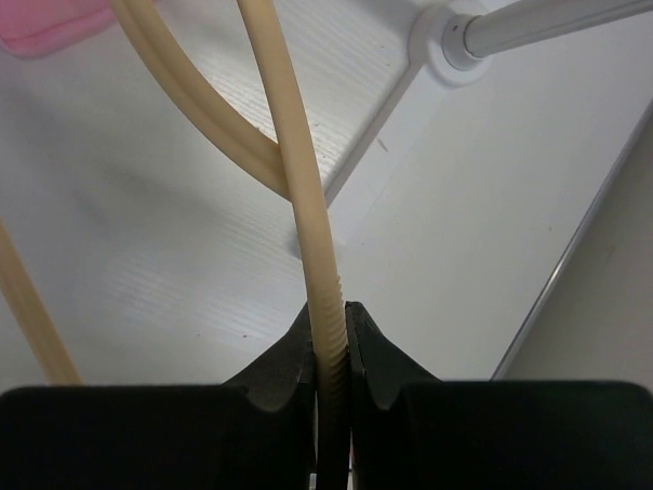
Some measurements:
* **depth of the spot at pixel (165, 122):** 26.7 centimeters.
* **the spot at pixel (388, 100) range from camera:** 30.5 centimeters.
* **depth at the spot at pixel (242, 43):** 26.8 centimeters.
